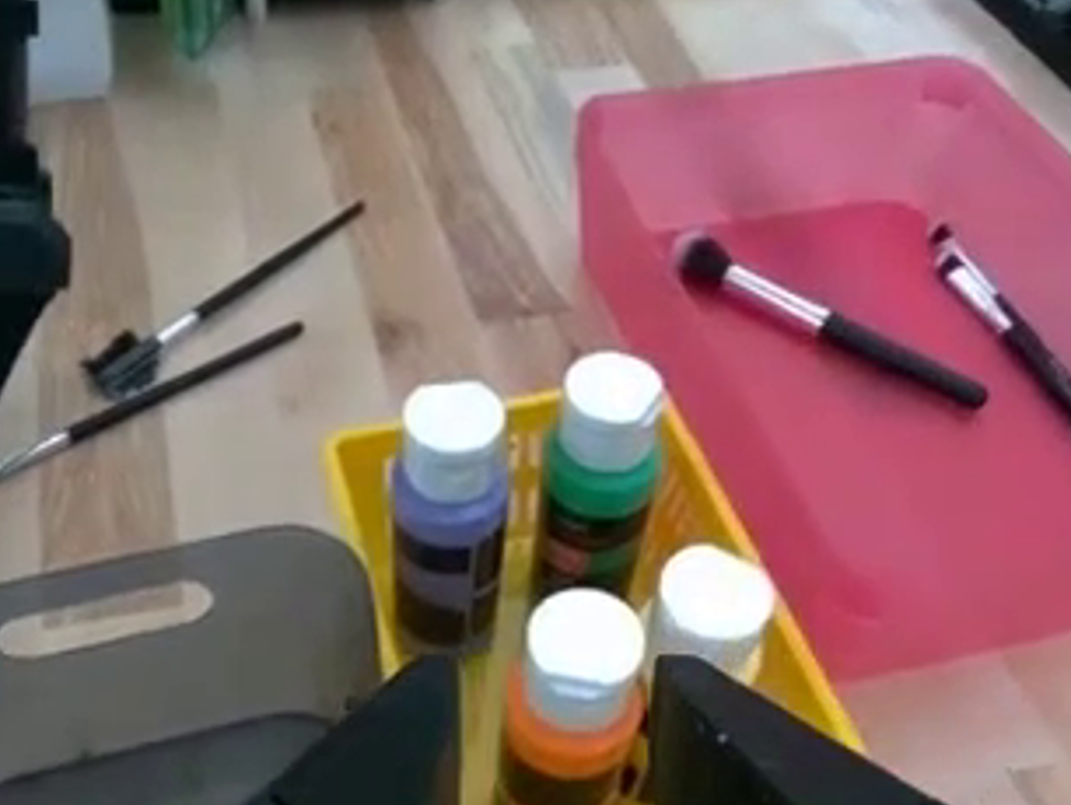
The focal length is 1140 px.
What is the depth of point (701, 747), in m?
0.087
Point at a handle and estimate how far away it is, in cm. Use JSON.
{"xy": [852, 337], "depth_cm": 46.1}
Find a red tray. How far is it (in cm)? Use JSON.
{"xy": [953, 537], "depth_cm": 41.2}
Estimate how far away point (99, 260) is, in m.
0.496
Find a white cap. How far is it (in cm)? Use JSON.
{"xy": [586, 635], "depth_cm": 25.9}
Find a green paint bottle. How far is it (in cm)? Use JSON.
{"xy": [603, 449], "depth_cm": 31.3}
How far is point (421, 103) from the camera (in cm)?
58.4
